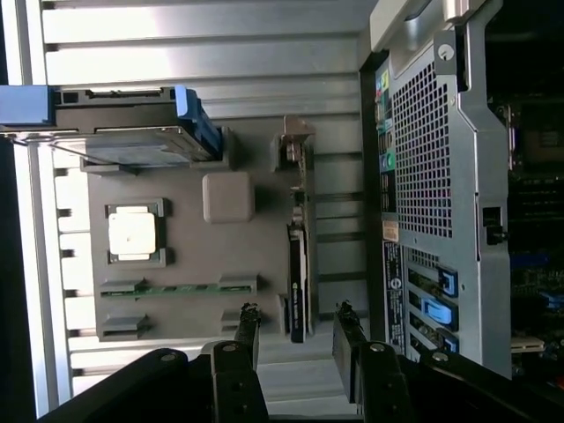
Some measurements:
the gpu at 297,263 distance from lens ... 10.4 in
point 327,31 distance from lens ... 13.3 in
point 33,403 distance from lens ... 13.6 in
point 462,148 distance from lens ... 7.4 in
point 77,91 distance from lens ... 7.2 in
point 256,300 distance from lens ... 13.4 in
